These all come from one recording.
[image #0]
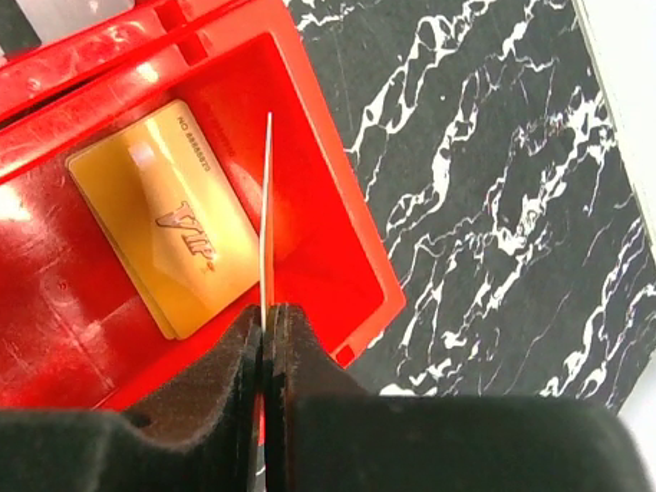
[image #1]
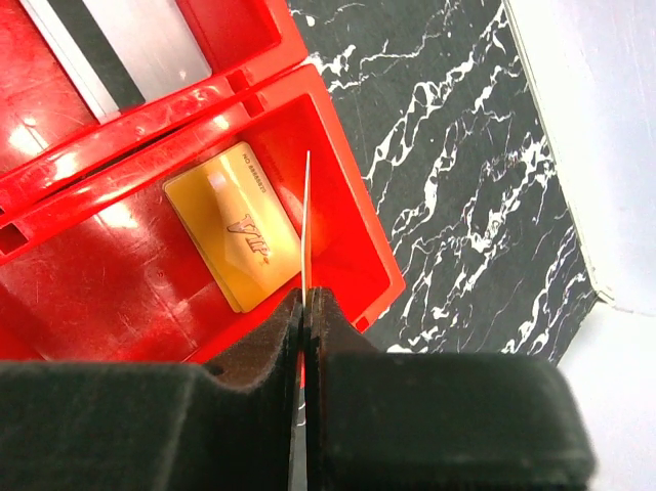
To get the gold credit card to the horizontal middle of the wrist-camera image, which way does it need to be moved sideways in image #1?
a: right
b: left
a
